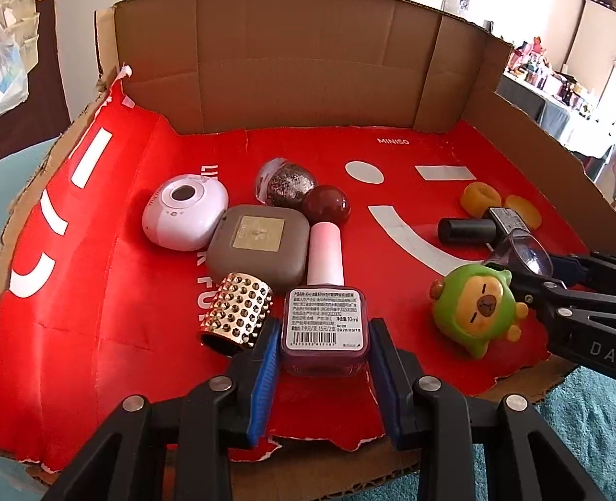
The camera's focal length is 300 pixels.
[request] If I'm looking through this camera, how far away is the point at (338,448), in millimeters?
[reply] approximately 81 millimeters
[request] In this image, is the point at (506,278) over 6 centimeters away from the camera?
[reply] yes
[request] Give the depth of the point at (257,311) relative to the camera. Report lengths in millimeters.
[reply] approximately 118 millimeters
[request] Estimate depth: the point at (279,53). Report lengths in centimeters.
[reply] approximately 20.5 centimeters
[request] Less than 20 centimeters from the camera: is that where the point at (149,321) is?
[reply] yes
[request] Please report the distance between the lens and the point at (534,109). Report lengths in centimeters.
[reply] approximately 81.5 centimeters
